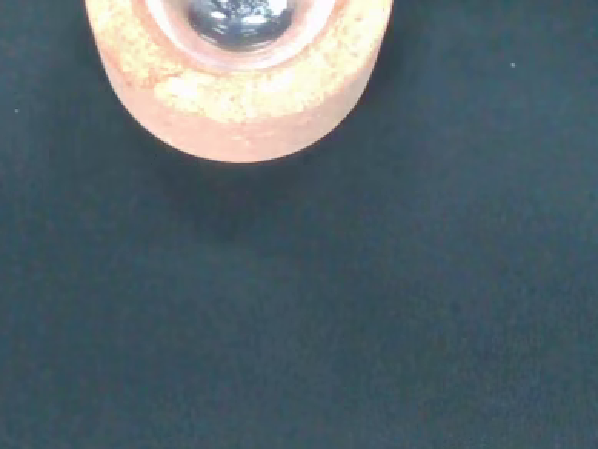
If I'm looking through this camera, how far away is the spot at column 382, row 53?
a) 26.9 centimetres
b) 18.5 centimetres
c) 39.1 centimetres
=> a
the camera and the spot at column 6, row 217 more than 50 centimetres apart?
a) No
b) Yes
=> a
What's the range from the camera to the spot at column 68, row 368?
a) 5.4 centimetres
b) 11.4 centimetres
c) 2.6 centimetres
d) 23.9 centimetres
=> d
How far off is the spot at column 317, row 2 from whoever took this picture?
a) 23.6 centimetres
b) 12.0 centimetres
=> a
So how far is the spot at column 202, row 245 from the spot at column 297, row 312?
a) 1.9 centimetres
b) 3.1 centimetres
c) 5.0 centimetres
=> b
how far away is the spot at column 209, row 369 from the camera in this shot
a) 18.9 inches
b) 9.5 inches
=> b
